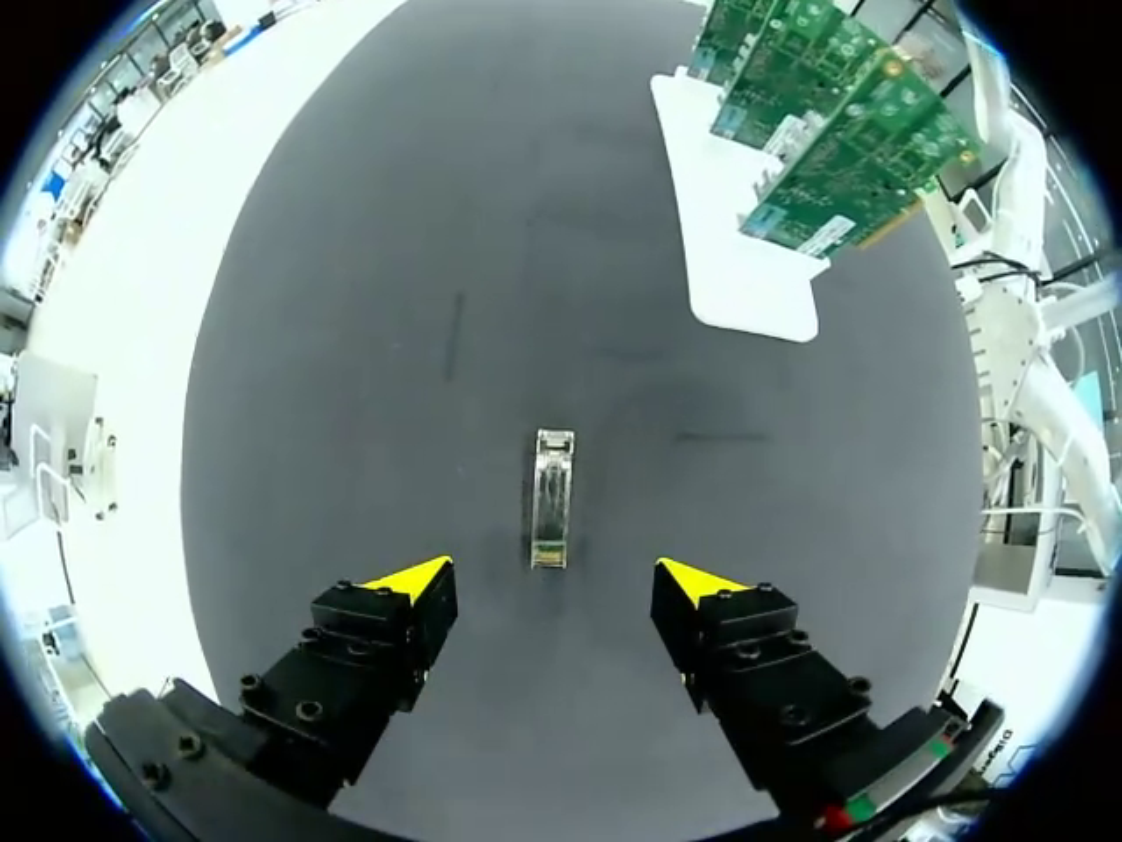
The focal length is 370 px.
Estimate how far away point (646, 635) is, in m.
0.15
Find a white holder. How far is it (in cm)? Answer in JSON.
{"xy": [756, 281], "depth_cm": 16.7}
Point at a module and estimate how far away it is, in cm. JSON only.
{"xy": [551, 497], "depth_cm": 15.0}
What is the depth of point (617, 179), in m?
0.17
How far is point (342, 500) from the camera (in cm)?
14.4
